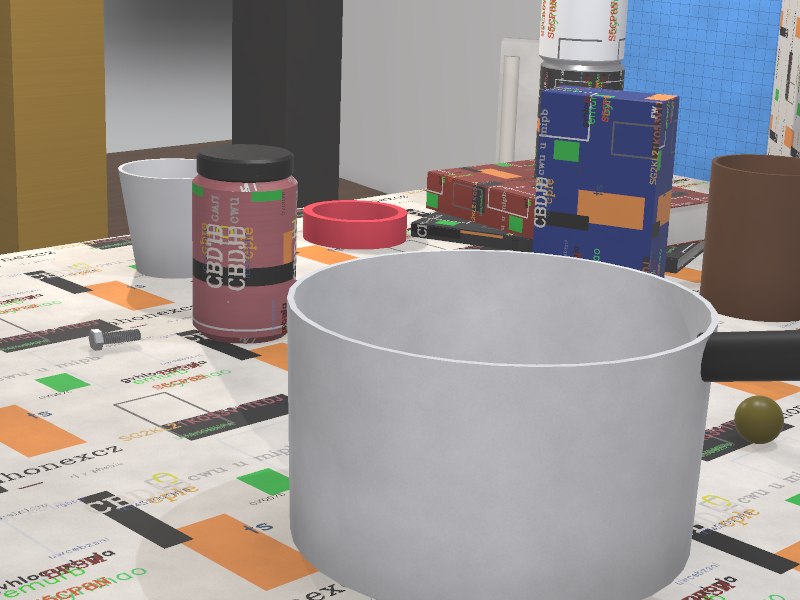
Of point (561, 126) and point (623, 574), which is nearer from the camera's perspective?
point (623, 574)

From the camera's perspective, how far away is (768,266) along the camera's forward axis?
1084mm

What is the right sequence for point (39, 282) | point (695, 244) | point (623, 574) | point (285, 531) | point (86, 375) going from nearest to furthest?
point (623, 574)
point (285, 531)
point (86, 375)
point (39, 282)
point (695, 244)

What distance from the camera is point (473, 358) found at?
80.2 cm

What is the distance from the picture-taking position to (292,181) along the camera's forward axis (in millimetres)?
992

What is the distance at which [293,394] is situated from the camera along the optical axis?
677 mm

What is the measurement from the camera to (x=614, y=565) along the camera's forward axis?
639mm

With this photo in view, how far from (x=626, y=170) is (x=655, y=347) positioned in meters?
0.30

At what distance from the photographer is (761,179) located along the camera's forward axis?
1.07 meters

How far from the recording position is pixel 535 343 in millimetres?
796

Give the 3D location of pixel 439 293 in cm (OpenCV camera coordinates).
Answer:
(2.1, -0.3, 79.0)

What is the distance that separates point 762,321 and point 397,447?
1.792 feet

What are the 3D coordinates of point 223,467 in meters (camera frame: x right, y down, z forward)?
(-0.094, 0.089, 0.787)

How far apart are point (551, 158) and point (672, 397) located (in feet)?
1.46

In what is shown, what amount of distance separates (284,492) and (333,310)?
9.7cm

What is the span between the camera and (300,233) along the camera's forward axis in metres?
1.32

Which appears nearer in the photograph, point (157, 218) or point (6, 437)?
point (6, 437)
